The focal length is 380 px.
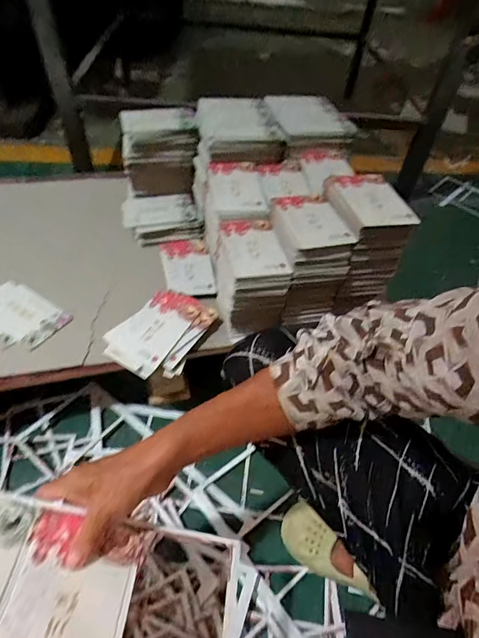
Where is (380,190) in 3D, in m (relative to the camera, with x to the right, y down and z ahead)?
(0.217, -0.198, 0.589)

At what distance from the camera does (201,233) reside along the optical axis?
32.25 inches

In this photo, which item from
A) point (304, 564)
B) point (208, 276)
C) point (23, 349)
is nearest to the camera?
point (304, 564)

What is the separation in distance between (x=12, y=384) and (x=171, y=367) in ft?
0.81

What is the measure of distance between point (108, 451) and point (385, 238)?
1.870ft

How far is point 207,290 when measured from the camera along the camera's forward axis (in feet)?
2.36

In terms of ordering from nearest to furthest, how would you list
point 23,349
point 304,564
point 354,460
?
point 354,460 < point 304,564 < point 23,349

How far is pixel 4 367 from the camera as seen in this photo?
2.007 ft

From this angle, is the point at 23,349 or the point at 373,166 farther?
the point at 373,166

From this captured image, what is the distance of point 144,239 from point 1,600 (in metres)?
0.63

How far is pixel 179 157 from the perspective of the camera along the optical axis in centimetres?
80.7

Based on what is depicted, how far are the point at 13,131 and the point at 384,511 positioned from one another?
5.193 ft

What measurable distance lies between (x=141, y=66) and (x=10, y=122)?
80.3 centimetres

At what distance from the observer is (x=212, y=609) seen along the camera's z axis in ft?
1.69

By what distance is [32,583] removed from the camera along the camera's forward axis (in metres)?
0.31

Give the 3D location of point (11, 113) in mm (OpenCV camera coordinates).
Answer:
(-764, -691, 1282)

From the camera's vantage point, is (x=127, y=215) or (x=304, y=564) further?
(x=127, y=215)

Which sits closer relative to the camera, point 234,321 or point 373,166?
point 234,321

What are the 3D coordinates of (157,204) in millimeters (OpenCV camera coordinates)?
(-177, -249, 827)

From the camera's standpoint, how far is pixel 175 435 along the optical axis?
1.104ft

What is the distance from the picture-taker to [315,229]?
0.57m

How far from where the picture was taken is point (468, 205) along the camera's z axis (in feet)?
4.19

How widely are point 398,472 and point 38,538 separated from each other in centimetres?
34.5
